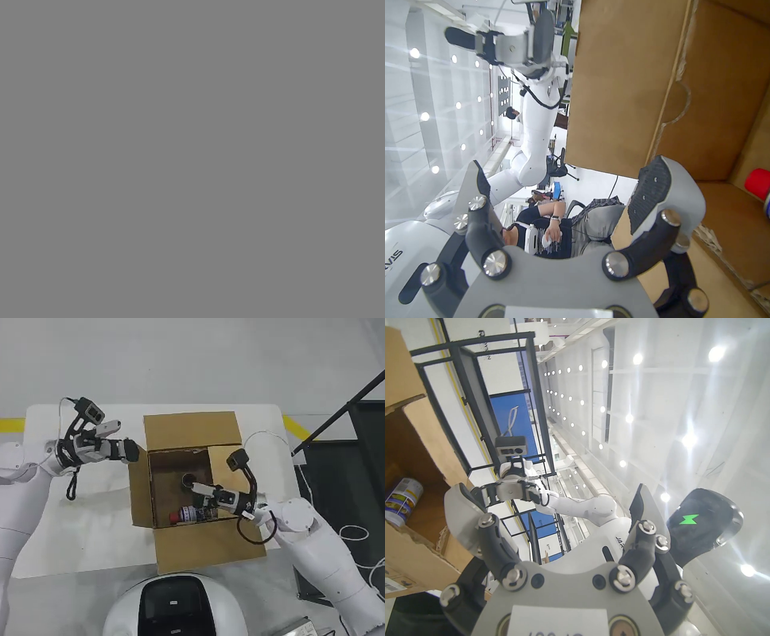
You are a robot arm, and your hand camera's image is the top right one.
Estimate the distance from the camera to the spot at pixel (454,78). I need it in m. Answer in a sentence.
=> In this image, the depth of the spot at pixel (454,78) is roughly 4.46 m.
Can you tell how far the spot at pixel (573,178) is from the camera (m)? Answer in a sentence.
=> In camera coordinates, the spot at pixel (573,178) has a depth of 3.72 m.
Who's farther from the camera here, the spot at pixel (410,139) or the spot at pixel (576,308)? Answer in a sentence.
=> Ranking the spot at pixel (410,139) and the spot at pixel (576,308) by depth, the farther comes out as the spot at pixel (410,139).
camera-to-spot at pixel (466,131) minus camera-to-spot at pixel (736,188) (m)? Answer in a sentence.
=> In this image, the spot at pixel (466,131) is behind the spot at pixel (736,188) by roughly 4.94 m.
